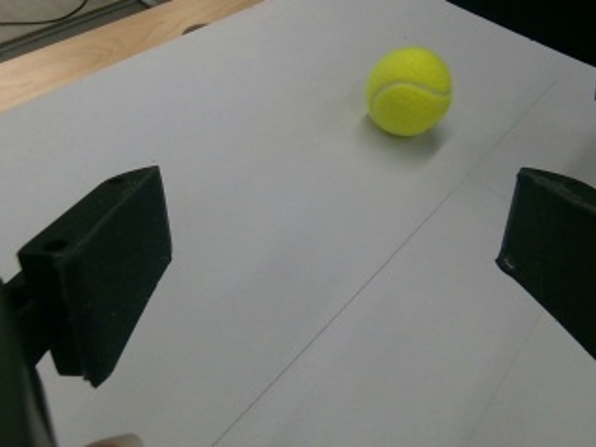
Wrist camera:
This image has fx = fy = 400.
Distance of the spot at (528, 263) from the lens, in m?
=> 0.09 m.
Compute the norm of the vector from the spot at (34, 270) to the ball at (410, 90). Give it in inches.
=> 11 in.
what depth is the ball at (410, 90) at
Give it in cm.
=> 28 cm.
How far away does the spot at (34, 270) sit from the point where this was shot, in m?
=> 0.07 m.
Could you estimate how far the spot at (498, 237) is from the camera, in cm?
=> 28 cm.
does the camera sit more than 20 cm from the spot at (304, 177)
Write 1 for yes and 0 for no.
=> 1
